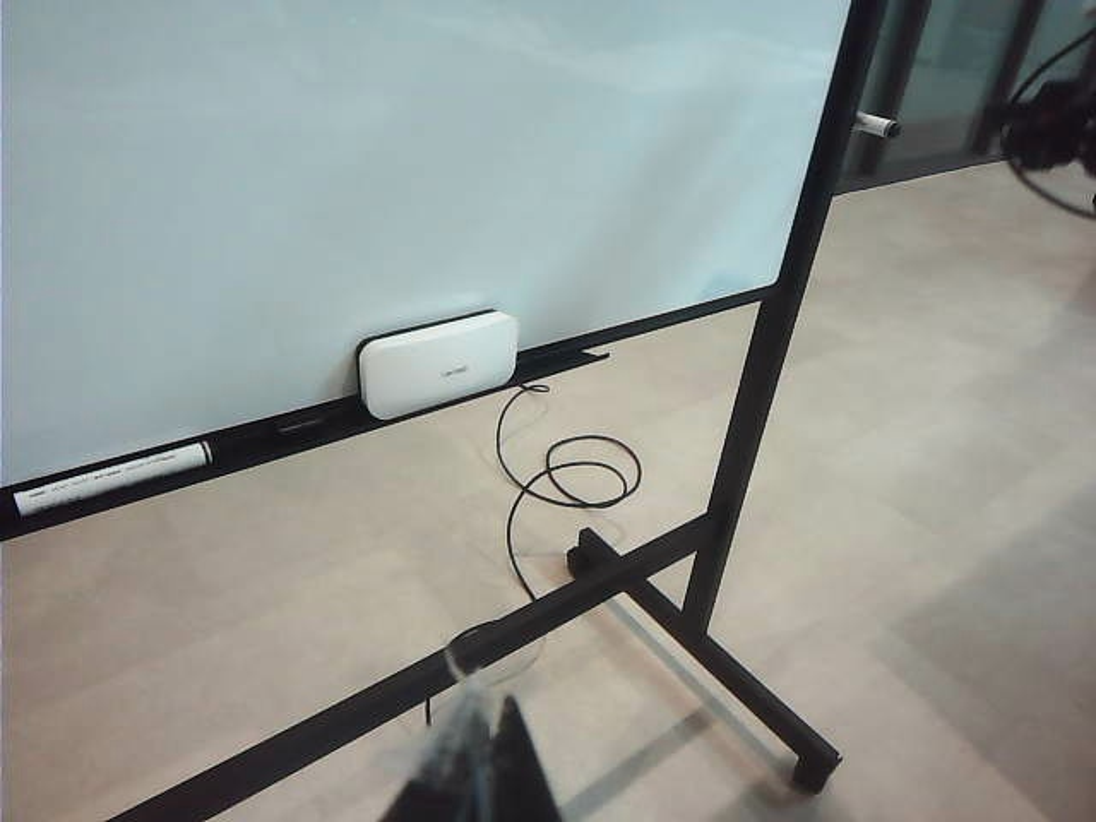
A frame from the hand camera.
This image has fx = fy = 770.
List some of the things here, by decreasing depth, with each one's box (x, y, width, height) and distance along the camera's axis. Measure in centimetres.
- black cable: [495, 384, 147, 217]; 157.6 cm
- white rectangular device: [358, 310, 161, 110]; 57.0 cm
- white marker: [14, 442, 198, 73]; 50.8 cm
- whiteboard with black frame: [2, 0, 847, 485]; 45.3 cm

